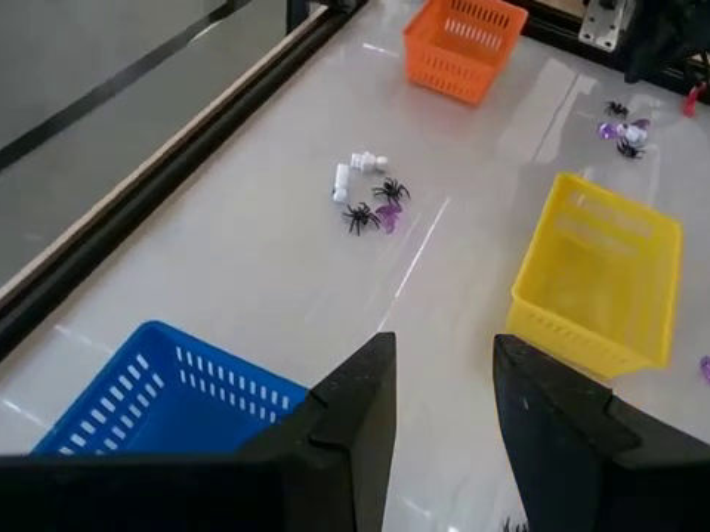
Judge whether the spot at 573,392 lies more than 3 cm away from the camera.
(A) Yes
(B) No
A

The spot at 147,28 further away than the spot at 444,277?
(A) No
(B) Yes
B

is the spot at 406,117 further away than 120 cm from cam
(A) No
(B) Yes
A

Work out how far the spot at 336,120 is from the camera's viewpoint.
(A) 49 cm
(B) 33 cm
A

Let me know the depth of the spot at 274,31.
(A) 442 cm
(B) 219 cm
(C) 54 cm
(D) 108 cm
B

Please report the distance between the lens and the spot at 24,67.
(A) 359 cm
(B) 50 cm
(C) 97 cm
(D) 186 cm
D

